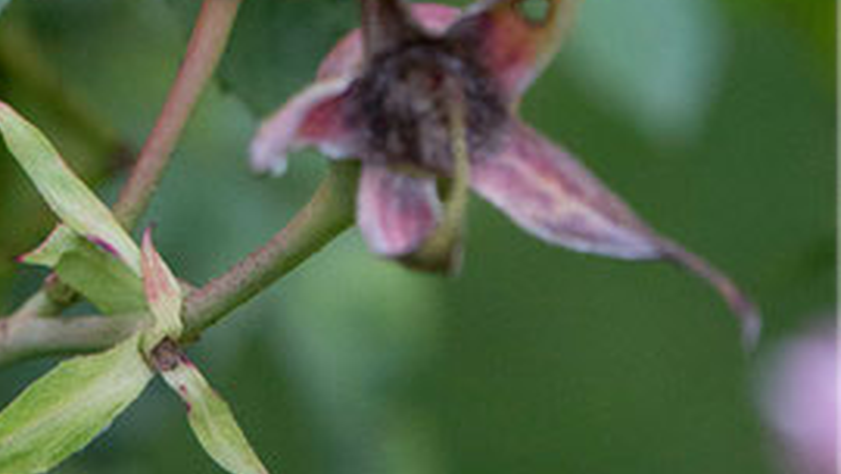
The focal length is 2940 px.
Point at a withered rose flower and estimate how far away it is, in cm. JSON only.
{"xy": [462, 123], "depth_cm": 18.6}
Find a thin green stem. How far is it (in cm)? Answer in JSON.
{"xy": [179, 101], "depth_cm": 18.8}
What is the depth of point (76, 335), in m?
0.183
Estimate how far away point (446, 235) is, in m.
0.178
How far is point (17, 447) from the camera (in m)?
0.178
